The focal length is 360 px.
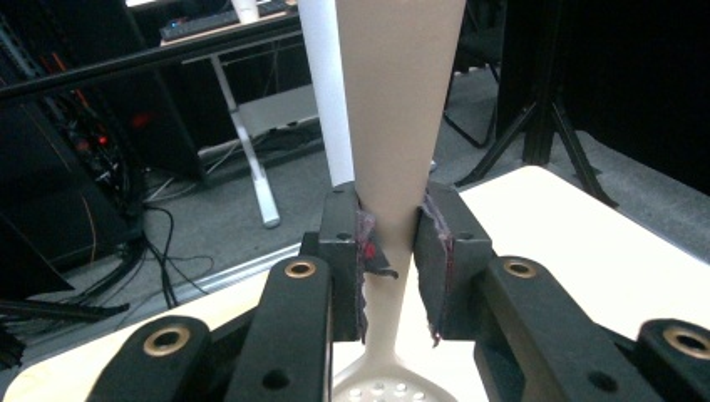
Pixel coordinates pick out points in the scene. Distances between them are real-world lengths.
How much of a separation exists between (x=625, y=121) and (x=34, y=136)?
210.5cm

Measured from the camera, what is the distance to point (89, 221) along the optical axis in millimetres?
1391

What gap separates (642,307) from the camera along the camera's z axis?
15.40 inches

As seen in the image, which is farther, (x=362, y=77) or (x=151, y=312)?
(x=151, y=312)

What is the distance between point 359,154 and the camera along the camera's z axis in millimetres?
84

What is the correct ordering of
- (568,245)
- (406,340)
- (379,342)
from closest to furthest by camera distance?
(379,342), (406,340), (568,245)

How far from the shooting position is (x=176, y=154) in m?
1.784

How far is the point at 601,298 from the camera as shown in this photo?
1.330 feet

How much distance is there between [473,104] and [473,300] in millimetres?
2400

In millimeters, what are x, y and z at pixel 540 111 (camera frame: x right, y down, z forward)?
(726, -353, 1421)

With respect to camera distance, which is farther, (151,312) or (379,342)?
(151,312)

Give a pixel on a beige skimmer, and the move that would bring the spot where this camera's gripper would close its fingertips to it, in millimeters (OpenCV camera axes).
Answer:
(394, 124), offset (-2, -18, -36)

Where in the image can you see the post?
(322, 84)

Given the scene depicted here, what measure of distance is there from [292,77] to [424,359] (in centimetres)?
161.0

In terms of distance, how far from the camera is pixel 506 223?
51.7 centimetres

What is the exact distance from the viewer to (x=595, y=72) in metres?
1.418

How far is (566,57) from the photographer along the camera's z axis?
127.1cm

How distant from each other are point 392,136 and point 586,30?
1716 mm

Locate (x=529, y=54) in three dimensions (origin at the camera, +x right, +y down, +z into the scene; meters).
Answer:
(0.670, -0.563, 1.384)
